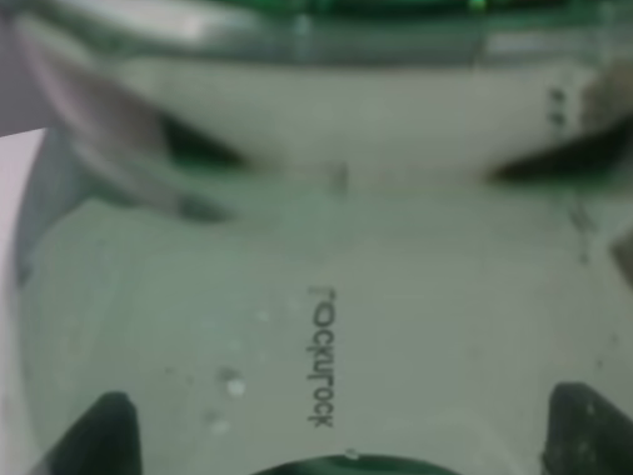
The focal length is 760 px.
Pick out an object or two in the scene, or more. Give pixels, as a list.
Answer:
- bottle (343, 298)

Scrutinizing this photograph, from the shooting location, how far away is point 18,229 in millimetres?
330

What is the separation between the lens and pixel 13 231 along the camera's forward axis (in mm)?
333

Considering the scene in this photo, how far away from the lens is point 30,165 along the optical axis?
0.37m

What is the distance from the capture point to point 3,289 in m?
0.31
